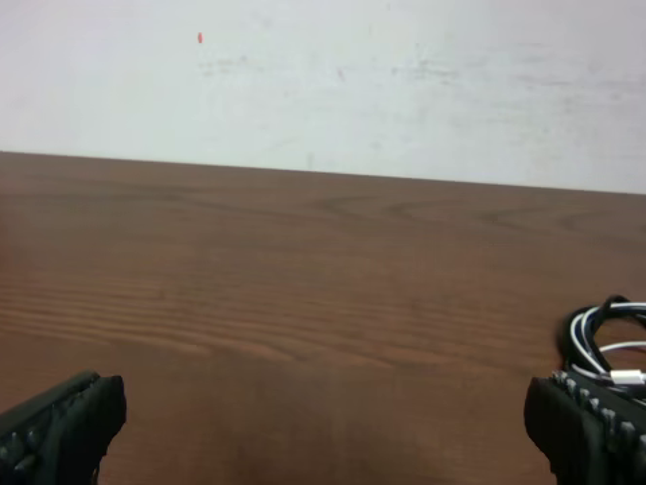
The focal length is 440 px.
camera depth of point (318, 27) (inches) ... 20.5
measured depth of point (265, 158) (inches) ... 24.0
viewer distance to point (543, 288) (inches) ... 15.9
